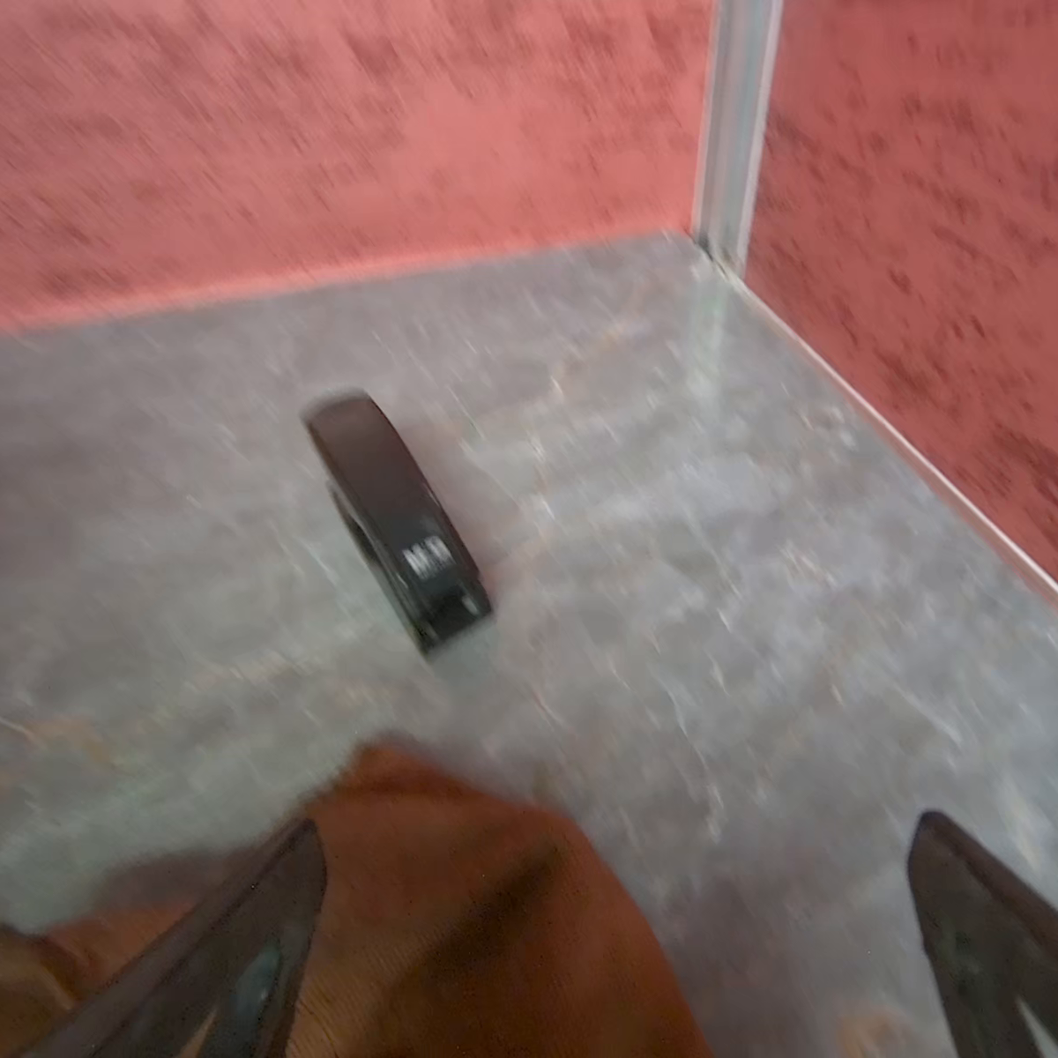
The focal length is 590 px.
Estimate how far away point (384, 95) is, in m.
0.388
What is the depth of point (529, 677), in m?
0.214
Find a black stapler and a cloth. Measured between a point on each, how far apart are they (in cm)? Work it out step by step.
Black stapler: pixel (402, 531), depth ≈ 21.1 cm
Cloth: pixel (485, 945), depth ≈ 15.3 cm
Difference in the image plane ≈ 10.7 cm
Depth difference = 21.1 - 15.3 = 5.8 cm
Straight-line distance = √(difference in the image plane² + depth difference²) = √(10.7² + 5.8²) = 12.2 cm
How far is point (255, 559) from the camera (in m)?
0.251
